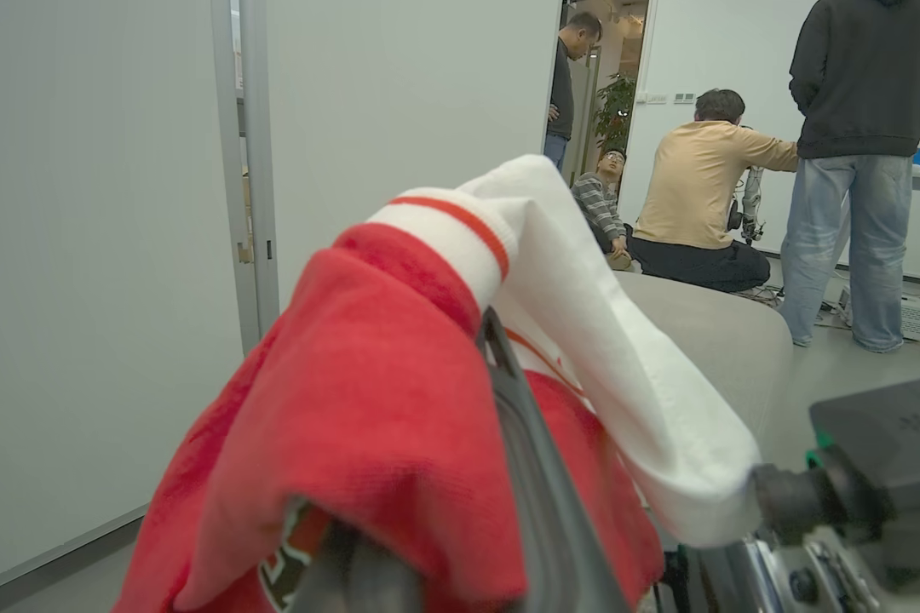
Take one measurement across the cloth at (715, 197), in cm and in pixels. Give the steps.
Physical span ≈ 51.4 cm
Opposite edges: (701, 248), (735, 126)
Apparent span = √((735 − 701)² + (248 − 126)²) = 127 px
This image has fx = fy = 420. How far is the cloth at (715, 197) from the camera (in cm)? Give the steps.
Depth = focal length × physical span / apparent span = 420 × 51.4 / 127 = 170.0 cm
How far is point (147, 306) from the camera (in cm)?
62.3
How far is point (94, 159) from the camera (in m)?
0.531
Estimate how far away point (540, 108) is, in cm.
131.0
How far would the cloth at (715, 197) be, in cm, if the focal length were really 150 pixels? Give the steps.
Depth = focal length × physical span / apparent span = 150 × 51.4 / 127 = 60.7 cm
